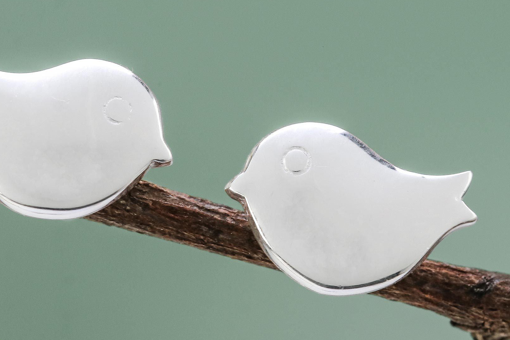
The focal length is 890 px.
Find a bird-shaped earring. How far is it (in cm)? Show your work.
Pixel: (344, 209)
Edges: (229, 183), (473, 223)
Apparent span = sqrt((473 - 229)^2 + (223 - 183)^2) = 247 px
Real span ≈ 1.2 cm
Distance from the camera = focal length * real span / apparent span = 890 * 1.2 / 247 = 4.3 cm
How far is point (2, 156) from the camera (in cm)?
4.5
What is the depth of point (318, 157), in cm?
4.3
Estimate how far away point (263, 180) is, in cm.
4.4
